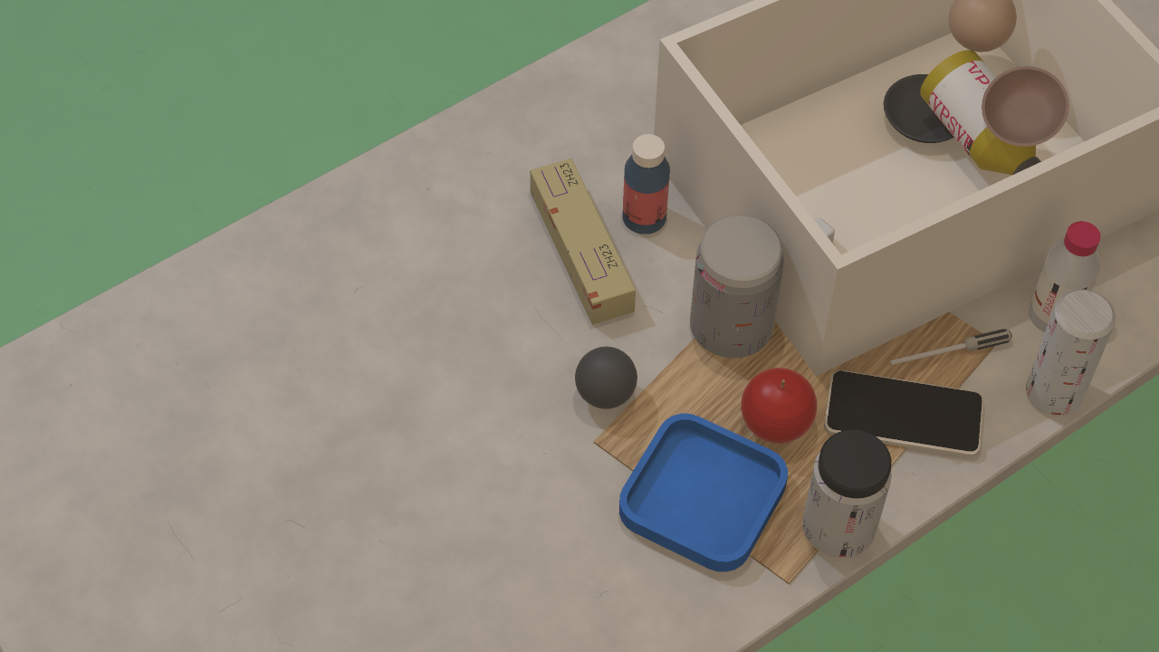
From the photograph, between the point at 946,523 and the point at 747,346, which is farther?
the point at 946,523

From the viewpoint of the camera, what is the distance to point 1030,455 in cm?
178.7

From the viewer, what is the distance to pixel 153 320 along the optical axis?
184.9cm

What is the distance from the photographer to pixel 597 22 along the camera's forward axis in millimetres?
2979

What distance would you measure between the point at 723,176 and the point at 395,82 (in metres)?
1.182

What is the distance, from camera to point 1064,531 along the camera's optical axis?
249.8 cm

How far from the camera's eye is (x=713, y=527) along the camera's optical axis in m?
1.725

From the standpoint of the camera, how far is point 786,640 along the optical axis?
2.410 meters

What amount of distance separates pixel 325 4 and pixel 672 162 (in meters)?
1.219

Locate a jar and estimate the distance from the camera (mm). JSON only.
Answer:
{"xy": [847, 493], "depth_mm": 1620}

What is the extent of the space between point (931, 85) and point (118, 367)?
82.6 cm

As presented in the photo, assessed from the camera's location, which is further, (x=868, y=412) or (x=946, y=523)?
(x=946, y=523)

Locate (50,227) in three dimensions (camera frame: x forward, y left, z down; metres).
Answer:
(2.753, 0.743, -0.138)

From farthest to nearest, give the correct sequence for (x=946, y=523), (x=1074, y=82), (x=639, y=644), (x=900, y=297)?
(x=946, y=523), (x=1074, y=82), (x=900, y=297), (x=639, y=644)

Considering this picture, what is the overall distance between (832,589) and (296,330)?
0.553 metres

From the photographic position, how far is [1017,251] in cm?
183.4

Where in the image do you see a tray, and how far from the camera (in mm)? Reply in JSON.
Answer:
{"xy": [703, 492], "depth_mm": 1745}

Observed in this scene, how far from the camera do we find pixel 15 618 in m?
1.677

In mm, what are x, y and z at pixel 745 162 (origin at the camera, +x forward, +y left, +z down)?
(1760, -149, -147)
